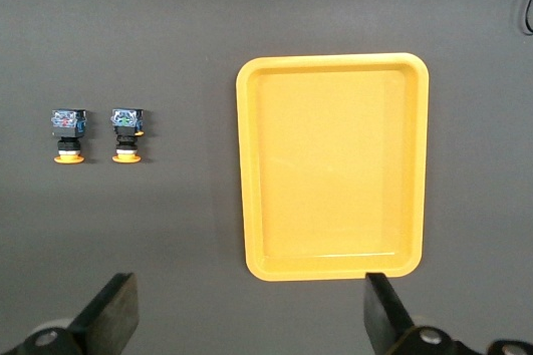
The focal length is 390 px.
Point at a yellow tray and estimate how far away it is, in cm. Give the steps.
Pixel: (332, 166)
Opposite edges: (331, 55), (338, 278)
Span in the image = √((338 - 331)² + (278 - 55)²) = 223 px
True span ≈ 33.4 cm
Depth = focal length · true span / span in the image = 390 · 33.4 / 223 = 58.4 cm
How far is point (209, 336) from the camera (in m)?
0.65
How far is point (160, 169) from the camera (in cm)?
59.6
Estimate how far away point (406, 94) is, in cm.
56.2
